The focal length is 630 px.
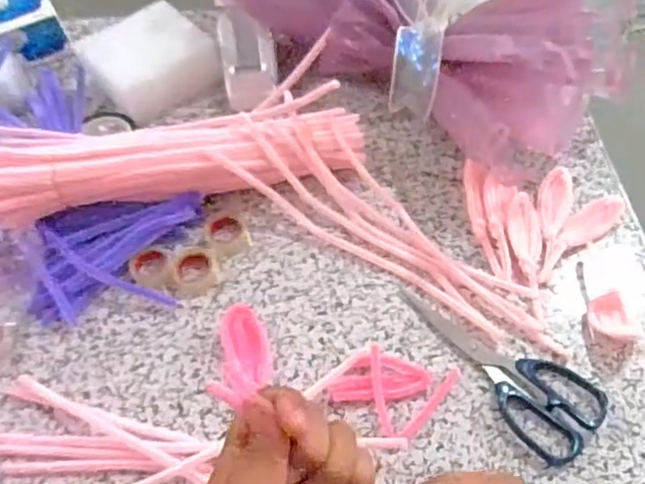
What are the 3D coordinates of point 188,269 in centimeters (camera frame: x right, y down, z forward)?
(-10.6, 2.4, 54.0)

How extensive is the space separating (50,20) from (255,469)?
0.567 meters

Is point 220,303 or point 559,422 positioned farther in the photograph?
point 220,303

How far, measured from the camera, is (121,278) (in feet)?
1.751

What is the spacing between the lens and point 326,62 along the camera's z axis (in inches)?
23.91

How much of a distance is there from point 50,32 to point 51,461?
1.425 feet

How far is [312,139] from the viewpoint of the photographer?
1.853 ft

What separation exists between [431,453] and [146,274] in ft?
0.887

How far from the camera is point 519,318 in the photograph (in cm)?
48.2

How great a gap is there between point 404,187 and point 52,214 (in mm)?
288

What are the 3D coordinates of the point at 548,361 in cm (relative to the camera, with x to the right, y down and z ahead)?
(17.8, 9.4, 46.4)

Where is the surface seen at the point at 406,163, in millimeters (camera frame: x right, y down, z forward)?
(81, -73, 592)

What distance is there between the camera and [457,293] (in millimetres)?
508

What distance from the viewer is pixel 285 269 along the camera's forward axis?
1.763ft

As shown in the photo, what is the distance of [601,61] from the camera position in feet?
5.381

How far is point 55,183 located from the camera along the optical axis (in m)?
0.528

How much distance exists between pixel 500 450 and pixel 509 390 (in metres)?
0.046

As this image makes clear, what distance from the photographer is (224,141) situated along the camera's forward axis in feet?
1.820

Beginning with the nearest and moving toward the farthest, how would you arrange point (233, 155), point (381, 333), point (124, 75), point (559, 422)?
point (559, 422)
point (381, 333)
point (233, 155)
point (124, 75)

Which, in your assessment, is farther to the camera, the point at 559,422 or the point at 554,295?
the point at 554,295

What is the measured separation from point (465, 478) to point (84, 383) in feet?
0.978

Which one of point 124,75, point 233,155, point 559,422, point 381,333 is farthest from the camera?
point 124,75
